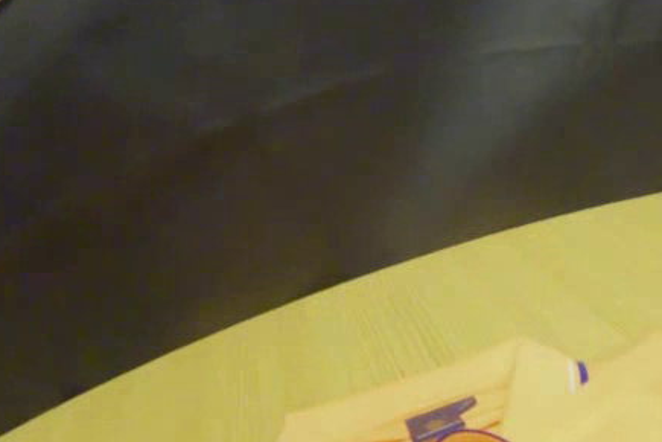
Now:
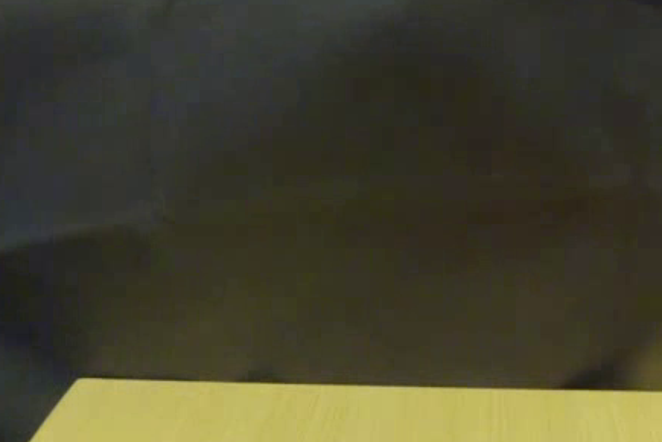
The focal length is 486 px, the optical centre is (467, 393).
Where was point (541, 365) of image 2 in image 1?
[258, 290]
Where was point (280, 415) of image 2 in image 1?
[85, 413]
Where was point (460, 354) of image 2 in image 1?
[189, 308]
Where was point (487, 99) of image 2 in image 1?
[111, 111]
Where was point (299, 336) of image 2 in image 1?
[74, 345]
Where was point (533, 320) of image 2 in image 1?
[227, 255]
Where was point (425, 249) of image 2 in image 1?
[118, 236]
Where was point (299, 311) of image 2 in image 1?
[64, 325]
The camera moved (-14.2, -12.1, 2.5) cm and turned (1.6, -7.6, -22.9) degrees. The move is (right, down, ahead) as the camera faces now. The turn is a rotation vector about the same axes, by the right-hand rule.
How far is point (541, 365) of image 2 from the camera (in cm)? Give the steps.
Same point in image 1: (258, 290)
Lens distortion: too large to triangulate
Depth ≈ 39.8 cm
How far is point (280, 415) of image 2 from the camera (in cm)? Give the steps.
Same point in image 1: (85, 413)
Lens distortion: too large to triangulate
Depth ≈ 37.9 cm
